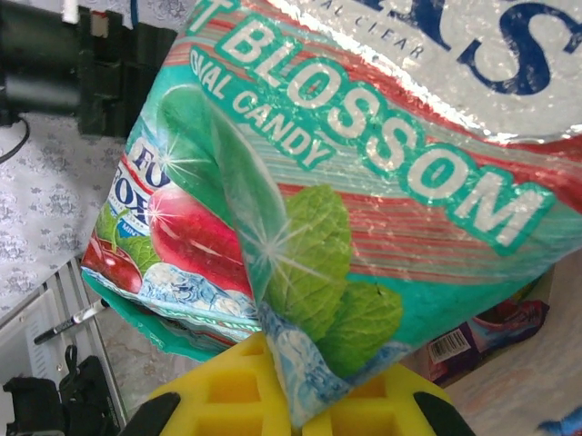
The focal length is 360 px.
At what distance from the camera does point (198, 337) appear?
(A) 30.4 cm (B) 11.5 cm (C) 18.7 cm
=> B
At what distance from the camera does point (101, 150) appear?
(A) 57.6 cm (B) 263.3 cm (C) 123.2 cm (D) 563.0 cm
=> A
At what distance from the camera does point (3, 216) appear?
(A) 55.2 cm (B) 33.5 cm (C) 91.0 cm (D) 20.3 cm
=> A
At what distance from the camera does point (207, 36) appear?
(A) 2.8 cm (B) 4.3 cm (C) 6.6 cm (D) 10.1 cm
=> C
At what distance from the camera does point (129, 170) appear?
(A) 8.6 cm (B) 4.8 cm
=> A
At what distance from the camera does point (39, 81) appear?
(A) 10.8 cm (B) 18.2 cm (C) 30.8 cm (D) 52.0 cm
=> B
